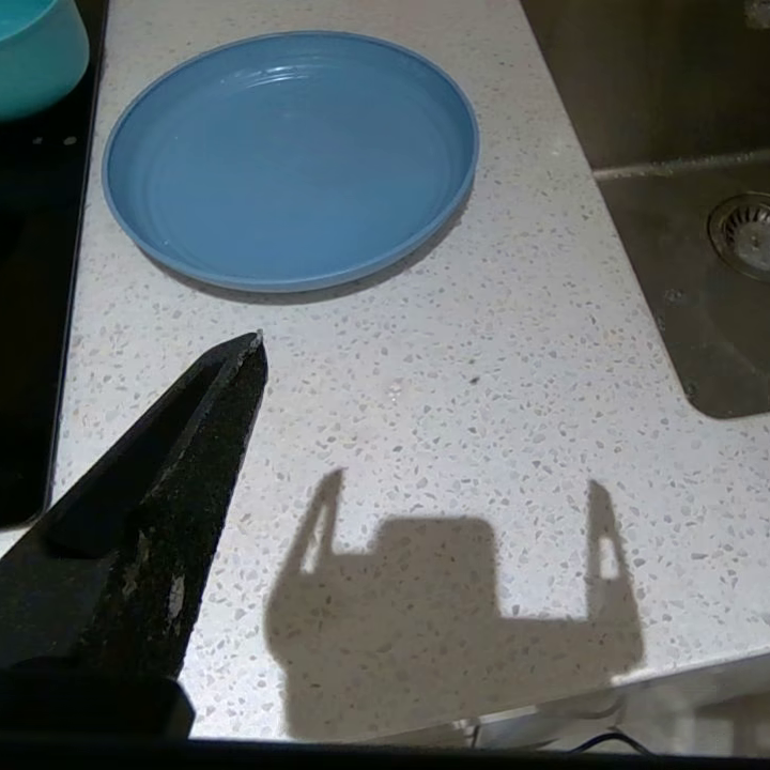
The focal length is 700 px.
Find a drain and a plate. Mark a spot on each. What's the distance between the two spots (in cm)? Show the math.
Drain: pixel (761, 228), depth ≈ 70.9 cm
Plate: pixel (291, 158), depth ≈ 40.2 cm
Offset across the image ≈ 40.5 cm
Depth offset = 70.9 - 40.2 = 30.7 cm
Total distance = √(offset across the image² + depth offset²) = √(40.5² + 30.7²) = 50.8 cm
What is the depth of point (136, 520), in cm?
8.0
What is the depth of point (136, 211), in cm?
36.2
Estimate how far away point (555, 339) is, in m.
0.345
